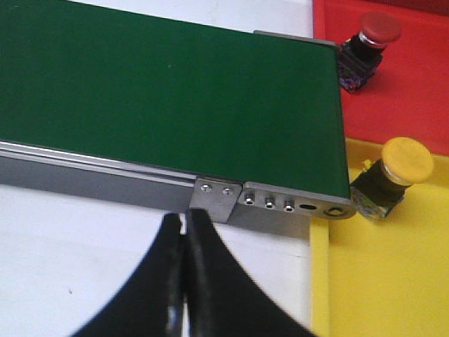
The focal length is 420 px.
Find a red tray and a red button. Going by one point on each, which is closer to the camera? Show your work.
Red tray: at (412, 97), depth ≈ 44.5 cm
Red button: at (381, 27), depth ≈ 38.6 cm
Depths: 38.6 < 44.5
Closer to the camera: red button
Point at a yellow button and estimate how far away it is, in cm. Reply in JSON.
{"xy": [406, 158], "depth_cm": 30.9}
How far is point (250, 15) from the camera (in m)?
0.494
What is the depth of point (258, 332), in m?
0.062
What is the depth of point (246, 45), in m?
0.367
